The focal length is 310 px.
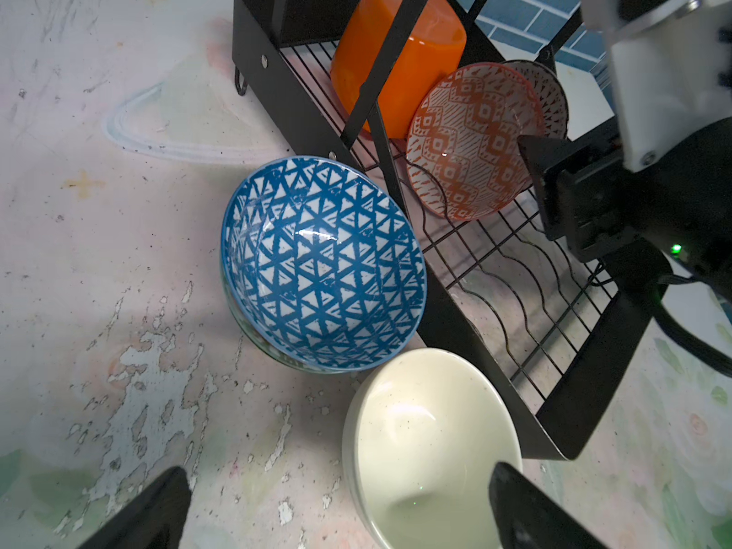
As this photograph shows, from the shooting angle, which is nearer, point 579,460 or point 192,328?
point 192,328

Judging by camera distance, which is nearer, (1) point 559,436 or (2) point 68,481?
(2) point 68,481

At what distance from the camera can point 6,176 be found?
0.193 metres

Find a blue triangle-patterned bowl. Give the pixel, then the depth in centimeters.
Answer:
(321,266), 21.4 centimeters

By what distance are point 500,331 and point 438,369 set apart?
0.152m

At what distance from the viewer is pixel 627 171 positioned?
16.0 centimetres

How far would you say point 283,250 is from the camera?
0.658ft

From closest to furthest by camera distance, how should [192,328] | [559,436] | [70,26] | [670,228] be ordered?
[670,228], [192,328], [559,436], [70,26]

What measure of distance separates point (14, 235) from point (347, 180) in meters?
0.219

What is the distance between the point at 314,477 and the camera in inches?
7.79

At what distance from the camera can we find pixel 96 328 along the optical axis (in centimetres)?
18.0

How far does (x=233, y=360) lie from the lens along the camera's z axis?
20.6cm

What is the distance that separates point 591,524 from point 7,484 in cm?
42.6

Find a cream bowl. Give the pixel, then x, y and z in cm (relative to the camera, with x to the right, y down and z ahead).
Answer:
(427,437), at (4.3, 11.1, 22.1)

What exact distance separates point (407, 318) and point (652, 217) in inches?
4.57

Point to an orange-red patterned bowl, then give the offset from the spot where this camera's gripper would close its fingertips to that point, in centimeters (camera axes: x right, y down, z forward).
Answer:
(469, 137), offset (10.3, -17.3, 21.4)

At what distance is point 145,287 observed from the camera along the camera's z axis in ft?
0.659

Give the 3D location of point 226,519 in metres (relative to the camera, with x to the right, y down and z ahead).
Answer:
(-0.085, 0.139, 0.169)

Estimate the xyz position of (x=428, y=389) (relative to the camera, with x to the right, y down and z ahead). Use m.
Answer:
(0.041, 0.072, 0.206)

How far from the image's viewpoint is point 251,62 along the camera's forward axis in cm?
26.6
